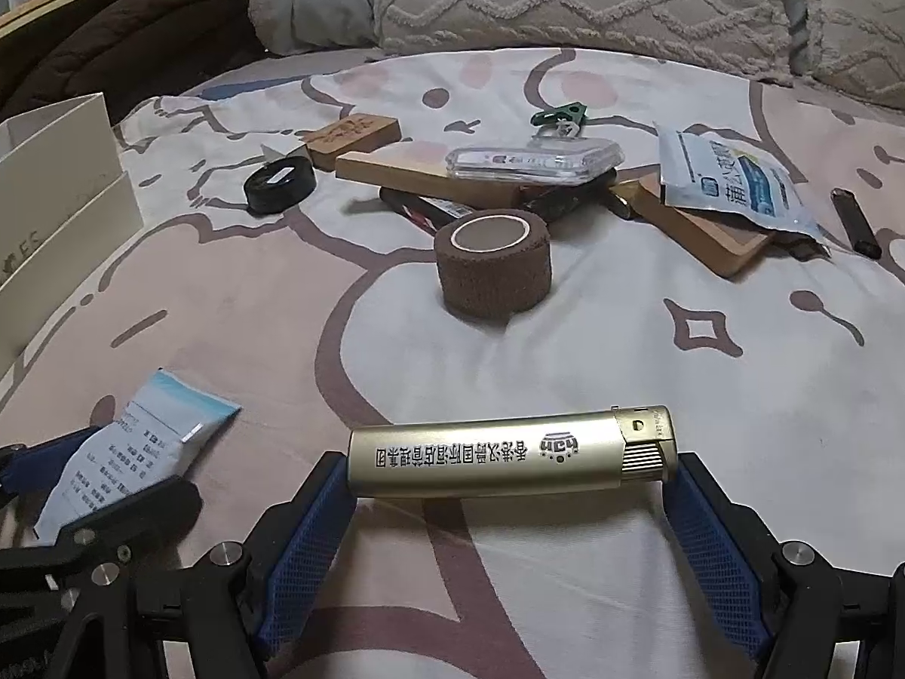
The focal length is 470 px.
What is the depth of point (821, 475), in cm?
11.1
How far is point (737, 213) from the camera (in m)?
0.19
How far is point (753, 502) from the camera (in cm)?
10.9
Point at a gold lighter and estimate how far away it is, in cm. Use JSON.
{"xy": [508, 458], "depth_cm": 10.5}
